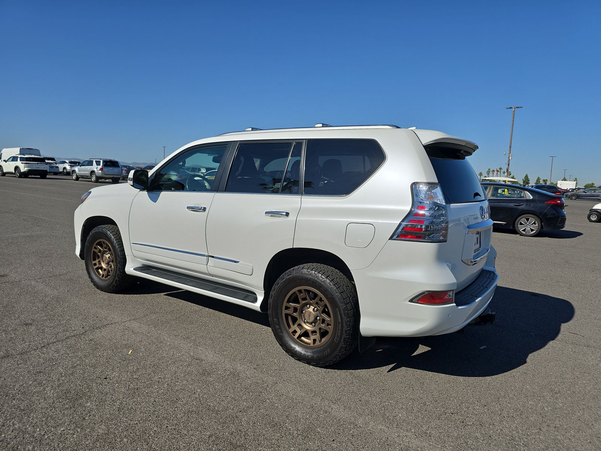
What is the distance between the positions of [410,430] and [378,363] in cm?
90

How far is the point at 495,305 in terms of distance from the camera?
5090 millimetres

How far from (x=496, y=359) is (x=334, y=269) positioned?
1.68 metres

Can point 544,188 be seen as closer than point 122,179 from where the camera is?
No

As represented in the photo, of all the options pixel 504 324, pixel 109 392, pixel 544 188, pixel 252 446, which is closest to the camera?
pixel 252 446

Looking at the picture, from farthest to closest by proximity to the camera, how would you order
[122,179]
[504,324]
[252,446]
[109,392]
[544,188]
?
[544,188]
[122,179]
[504,324]
[109,392]
[252,446]

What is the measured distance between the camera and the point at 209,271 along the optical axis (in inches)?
159

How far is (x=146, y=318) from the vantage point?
14.1 feet

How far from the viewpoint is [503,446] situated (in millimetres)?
2475

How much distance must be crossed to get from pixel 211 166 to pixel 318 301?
185 centimetres

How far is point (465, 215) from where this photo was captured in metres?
3.23

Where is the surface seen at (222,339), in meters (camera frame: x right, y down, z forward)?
(-0.71, 1.04, 3.86)

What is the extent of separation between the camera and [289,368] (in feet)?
11.0

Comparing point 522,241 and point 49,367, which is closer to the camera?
point 49,367

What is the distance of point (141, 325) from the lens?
4.10m

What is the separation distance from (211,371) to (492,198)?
1141cm

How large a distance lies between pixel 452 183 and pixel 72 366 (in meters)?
3.27

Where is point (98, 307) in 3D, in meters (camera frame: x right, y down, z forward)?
(-2.20, 0.89, 4.56)

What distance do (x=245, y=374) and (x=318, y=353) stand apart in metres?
0.58

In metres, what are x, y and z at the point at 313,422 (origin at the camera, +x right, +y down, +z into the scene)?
(0.08, 1.24, 2.65)

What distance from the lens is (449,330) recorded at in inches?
119

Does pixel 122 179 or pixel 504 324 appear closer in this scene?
pixel 504 324

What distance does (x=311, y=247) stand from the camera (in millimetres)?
3289
